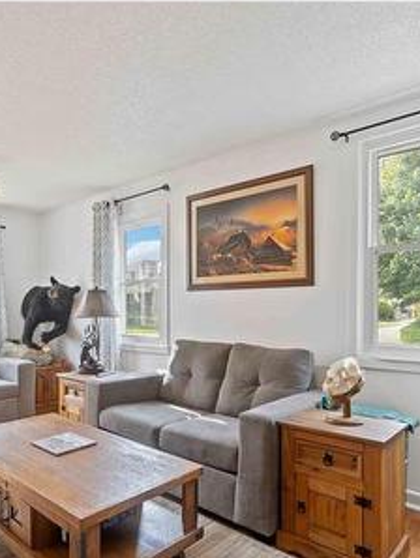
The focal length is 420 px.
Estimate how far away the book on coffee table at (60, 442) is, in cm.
204.5
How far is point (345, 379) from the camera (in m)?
1.842
